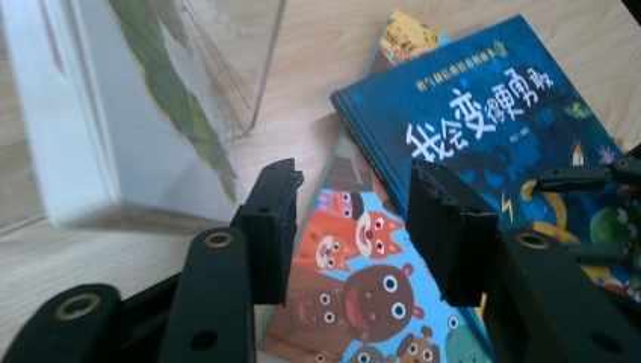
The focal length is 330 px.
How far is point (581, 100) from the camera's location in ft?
0.936

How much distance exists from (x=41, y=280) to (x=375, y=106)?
21.4 cm

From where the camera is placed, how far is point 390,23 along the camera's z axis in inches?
10.21

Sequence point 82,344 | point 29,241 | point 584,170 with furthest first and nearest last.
point 584,170 > point 29,241 > point 82,344

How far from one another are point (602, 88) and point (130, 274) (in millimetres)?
466

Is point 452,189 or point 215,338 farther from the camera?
point 452,189

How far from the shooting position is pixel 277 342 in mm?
170

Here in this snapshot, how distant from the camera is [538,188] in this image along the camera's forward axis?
9.30 inches

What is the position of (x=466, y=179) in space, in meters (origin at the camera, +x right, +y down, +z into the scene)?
(0.101, -0.001, 0.225)

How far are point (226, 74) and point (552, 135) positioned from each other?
0.848ft

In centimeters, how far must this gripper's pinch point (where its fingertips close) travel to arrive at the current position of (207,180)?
5.5

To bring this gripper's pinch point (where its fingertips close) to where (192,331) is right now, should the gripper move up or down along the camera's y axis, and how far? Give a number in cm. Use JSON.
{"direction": "down", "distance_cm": 1.6}

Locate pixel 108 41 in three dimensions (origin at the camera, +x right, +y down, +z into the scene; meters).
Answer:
(-0.059, -0.039, 0.091)

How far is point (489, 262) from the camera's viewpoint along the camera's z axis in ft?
0.247

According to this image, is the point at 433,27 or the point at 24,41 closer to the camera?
the point at 24,41

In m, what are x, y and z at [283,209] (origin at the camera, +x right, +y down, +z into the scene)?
(-0.009, 0.007, 0.083)

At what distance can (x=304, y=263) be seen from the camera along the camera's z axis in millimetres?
185

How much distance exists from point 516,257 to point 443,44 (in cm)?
25.0

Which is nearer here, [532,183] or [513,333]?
[513,333]

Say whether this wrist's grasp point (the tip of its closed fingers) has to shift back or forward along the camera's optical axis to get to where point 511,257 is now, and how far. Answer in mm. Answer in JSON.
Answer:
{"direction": "back", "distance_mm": 48}

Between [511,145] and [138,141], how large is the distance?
251mm

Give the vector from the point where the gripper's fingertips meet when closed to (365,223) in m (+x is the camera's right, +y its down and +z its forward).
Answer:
(0.018, 0.019, 0.090)

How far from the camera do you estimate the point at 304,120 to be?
23.6 centimetres

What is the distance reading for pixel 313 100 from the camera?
0.243 meters

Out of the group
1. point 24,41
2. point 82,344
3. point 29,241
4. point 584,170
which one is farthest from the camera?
point 584,170

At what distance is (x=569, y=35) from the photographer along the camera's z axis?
360 mm

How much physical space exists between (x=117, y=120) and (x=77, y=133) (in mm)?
11
